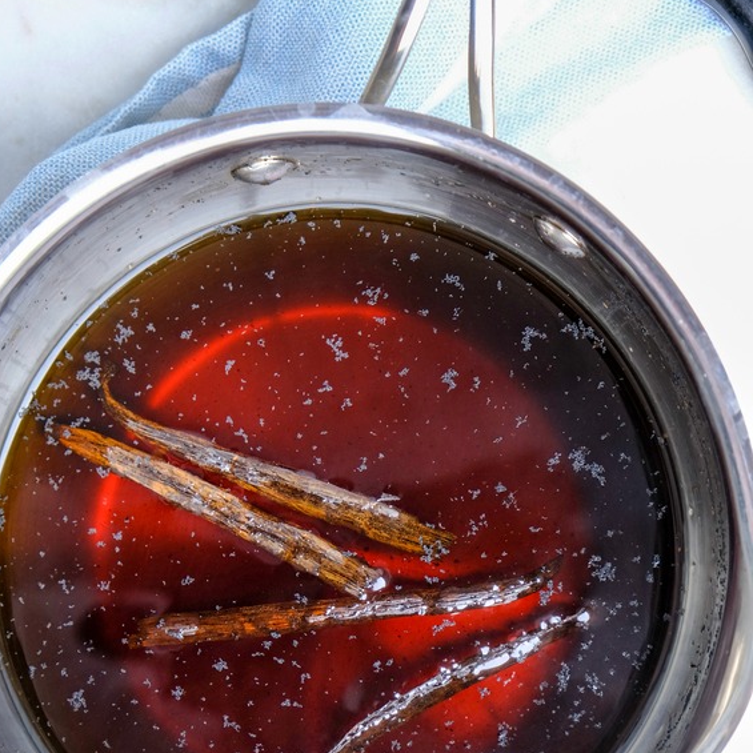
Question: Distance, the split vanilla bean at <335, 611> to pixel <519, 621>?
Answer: 1.6 inches

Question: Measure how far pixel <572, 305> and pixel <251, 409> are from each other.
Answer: 2.9 inches

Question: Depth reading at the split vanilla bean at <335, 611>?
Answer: 14.7 inches

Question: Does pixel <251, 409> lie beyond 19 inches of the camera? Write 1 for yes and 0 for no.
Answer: 0

